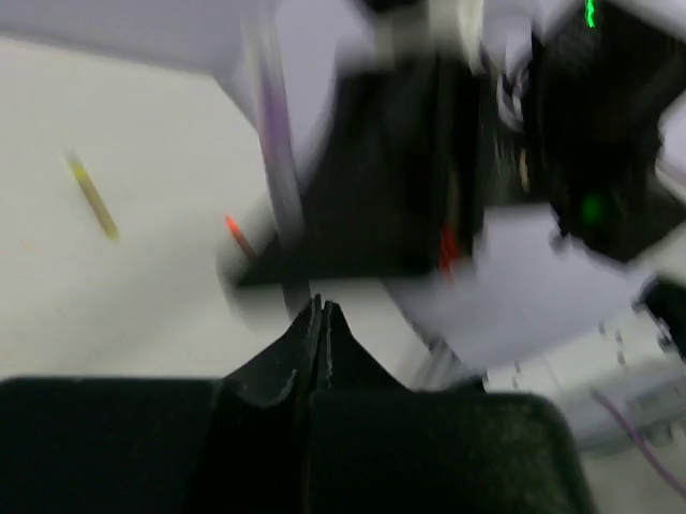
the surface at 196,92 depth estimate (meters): 0.787
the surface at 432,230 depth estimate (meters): 0.168
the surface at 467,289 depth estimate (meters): 0.795
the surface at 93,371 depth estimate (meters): 0.365
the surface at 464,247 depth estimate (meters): 0.172
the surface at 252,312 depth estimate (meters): 0.542
